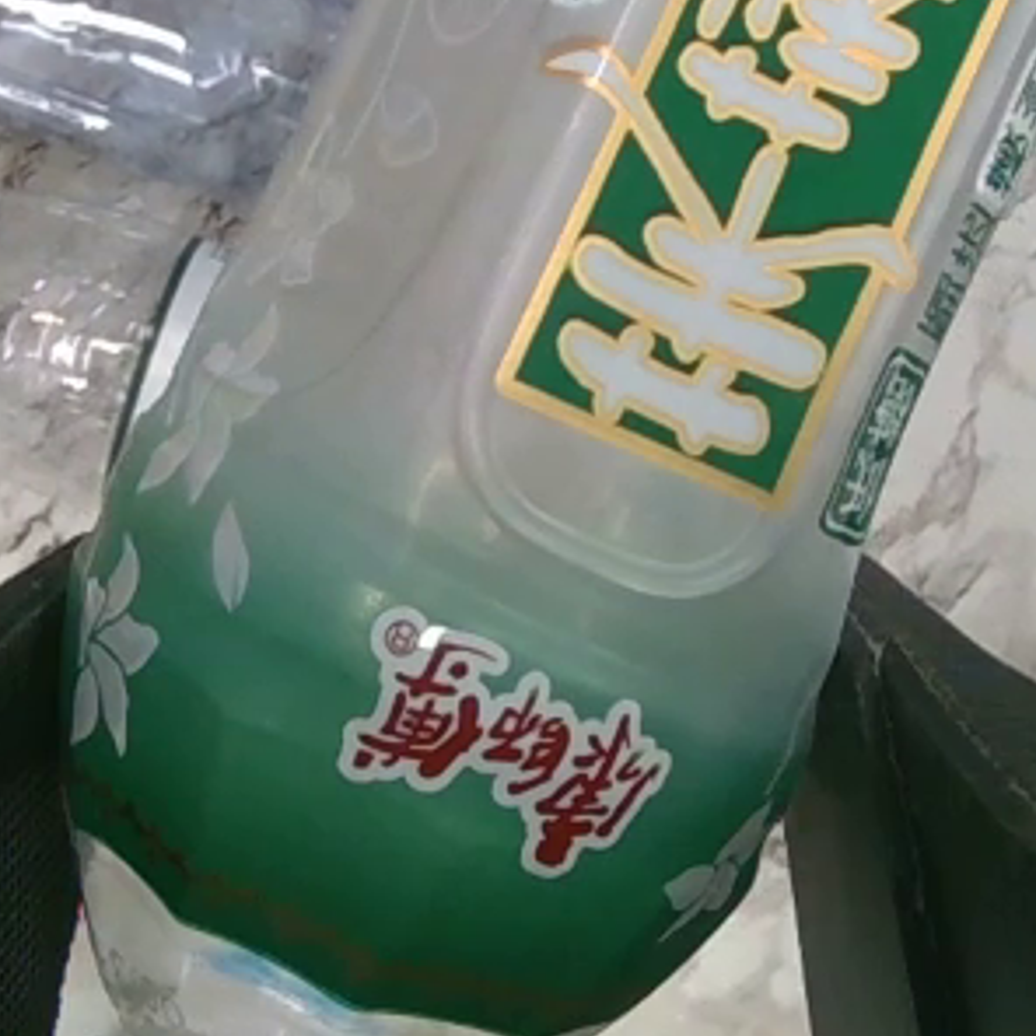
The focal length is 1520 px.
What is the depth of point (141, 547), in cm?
10.8
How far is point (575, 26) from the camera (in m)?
0.104
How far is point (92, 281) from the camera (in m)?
0.368
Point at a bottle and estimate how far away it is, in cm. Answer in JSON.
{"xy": [467, 558], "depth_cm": 10.0}
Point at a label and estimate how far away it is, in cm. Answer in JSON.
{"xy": [736, 250], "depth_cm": 10.3}
